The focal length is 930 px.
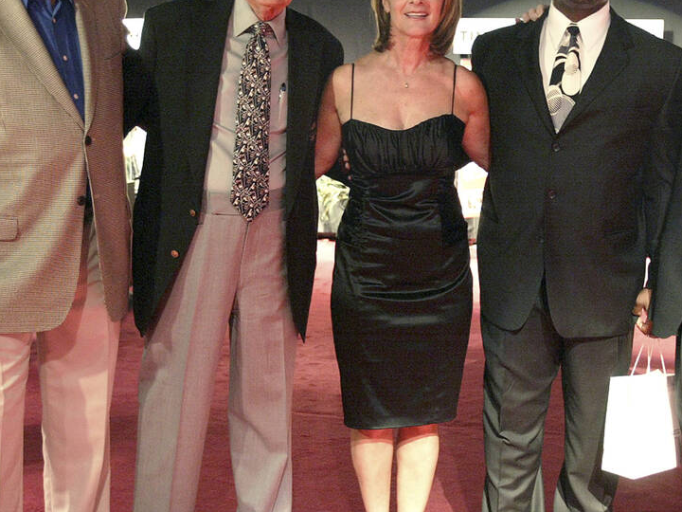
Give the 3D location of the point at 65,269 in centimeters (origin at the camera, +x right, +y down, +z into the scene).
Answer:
(-65, 3, 226)

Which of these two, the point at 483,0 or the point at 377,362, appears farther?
the point at 483,0

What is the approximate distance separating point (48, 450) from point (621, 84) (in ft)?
5.73

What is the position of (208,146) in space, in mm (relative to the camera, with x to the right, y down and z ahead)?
(-339, -282, 2405)

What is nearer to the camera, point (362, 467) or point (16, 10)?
point (16, 10)

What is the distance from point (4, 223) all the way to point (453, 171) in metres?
1.14

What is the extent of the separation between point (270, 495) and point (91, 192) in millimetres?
981

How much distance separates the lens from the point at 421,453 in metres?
2.64

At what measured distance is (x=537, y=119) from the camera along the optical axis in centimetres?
241

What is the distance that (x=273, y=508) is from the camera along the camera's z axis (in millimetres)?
2675

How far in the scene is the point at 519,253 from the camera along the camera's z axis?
2.48 meters

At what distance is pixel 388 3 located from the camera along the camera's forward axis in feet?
7.93

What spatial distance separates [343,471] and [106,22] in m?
1.90

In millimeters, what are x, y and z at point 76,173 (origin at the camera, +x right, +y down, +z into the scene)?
(-625, -195, 2235)

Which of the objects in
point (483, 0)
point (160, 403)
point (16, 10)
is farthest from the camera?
point (483, 0)

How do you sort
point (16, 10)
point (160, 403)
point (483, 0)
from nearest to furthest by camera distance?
point (16, 10) → point (160, 403) → point (483, 0)

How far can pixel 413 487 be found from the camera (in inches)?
104

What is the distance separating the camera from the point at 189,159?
2394 millimetres

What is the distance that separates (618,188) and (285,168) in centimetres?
88

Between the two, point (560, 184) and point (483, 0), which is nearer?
point (560, 184)

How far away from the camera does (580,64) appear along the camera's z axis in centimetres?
243

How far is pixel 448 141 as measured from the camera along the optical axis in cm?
242

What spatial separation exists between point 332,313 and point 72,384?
719mm
